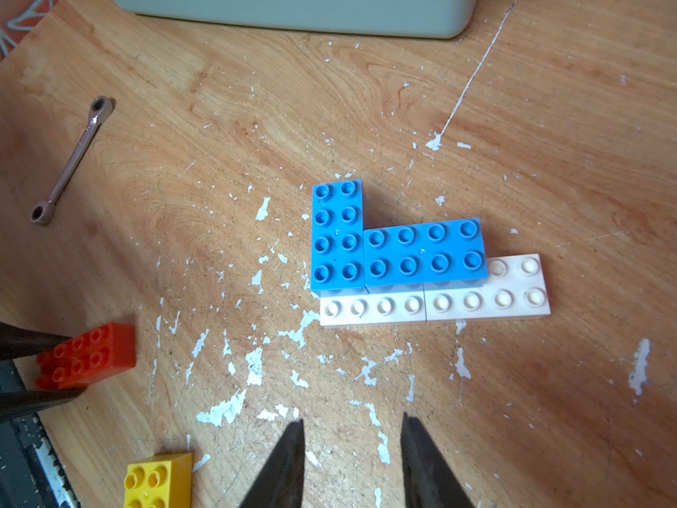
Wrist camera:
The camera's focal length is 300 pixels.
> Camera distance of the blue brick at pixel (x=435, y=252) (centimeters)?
16.4 centimeters.
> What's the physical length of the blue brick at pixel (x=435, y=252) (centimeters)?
6.3 centimeters.
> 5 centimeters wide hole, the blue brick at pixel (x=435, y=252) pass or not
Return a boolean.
True
